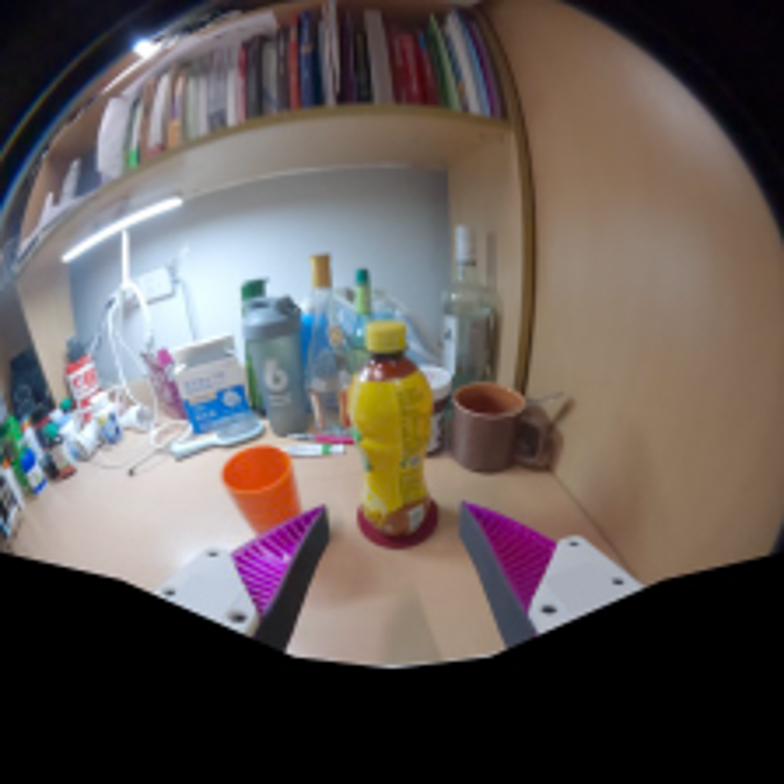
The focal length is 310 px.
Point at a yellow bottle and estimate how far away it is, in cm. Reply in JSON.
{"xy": [397, 435], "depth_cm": 22.6}
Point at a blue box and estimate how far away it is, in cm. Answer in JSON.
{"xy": [215, 386], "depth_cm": 48.0}
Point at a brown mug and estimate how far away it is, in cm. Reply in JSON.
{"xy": [491, 428], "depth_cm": 35.5}
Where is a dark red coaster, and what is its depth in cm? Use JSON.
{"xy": [397, 540], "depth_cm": 28.9}
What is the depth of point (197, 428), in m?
0.481
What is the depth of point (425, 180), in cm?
57.4
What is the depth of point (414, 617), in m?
0.213
